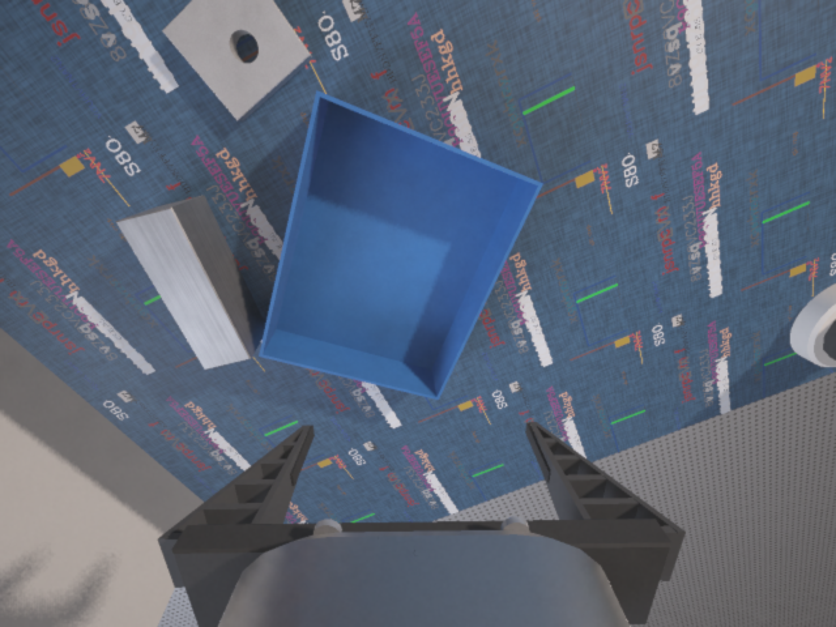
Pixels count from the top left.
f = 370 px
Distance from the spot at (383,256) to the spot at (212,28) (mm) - 172 mm
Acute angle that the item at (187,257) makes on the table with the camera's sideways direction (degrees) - 77 deg
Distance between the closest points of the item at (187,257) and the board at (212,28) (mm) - 60 mm
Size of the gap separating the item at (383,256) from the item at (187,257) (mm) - 4 mm
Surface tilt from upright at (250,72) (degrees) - 90 deg
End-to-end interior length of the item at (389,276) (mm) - 181 mm
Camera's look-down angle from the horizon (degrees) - 63 deg
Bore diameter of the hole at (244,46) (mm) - 17 mm
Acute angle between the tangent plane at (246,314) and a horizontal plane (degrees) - 90 deg
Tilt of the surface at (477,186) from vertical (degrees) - 90 deg
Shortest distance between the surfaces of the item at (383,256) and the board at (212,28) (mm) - 21 mm
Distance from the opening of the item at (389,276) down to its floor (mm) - 40 mm
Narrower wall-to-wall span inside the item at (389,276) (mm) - 144 mm
